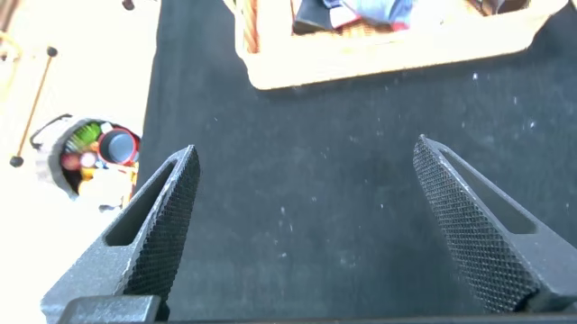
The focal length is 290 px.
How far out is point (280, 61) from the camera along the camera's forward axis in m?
0.39

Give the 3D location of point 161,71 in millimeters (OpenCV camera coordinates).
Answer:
(-207, -153, 495)

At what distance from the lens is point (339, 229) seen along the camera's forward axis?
0.33m

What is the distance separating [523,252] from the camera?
0.224 feet

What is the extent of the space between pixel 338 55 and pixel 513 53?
9.40 inches

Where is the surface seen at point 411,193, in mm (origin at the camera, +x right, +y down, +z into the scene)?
(150, 38, 338)

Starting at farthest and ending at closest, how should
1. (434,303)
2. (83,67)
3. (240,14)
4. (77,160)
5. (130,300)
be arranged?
(83,67) → (77,160) → (240,14) → (434,303) → (130,300)

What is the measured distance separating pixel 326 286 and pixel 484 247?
258mm

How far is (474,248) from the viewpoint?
0.09 metres

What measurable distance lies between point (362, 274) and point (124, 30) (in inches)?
69.91

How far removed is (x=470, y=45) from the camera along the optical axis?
1.230ft

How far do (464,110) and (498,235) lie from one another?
355mm

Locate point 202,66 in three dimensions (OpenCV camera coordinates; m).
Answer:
(-0.134, -0.158, 0.483)

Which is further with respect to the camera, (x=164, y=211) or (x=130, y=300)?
(x=164, y=211)

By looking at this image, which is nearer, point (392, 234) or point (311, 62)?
point (392, 234)

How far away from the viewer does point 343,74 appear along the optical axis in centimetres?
41.5

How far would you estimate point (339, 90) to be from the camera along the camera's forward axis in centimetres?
41.5

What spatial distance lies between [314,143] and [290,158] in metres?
0.04

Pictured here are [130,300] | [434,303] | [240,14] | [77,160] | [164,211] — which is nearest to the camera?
[130,300]

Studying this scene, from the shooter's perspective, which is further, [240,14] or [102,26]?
[102,26]

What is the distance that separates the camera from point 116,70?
1.46 m

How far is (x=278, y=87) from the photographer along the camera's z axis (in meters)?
0.44

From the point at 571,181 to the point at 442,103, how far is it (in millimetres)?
160
